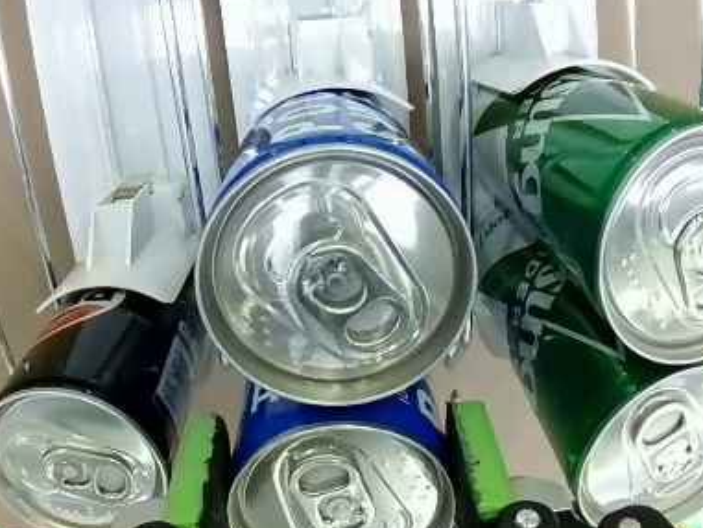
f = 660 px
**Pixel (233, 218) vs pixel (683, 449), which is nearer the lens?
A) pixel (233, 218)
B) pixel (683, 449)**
A) pixel (233, 218)

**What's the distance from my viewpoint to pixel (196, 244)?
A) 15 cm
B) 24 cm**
B) 24 cm

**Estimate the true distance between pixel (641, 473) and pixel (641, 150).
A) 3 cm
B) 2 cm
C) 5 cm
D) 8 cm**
D) 8 cm

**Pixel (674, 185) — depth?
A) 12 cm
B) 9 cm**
A) 12 cm

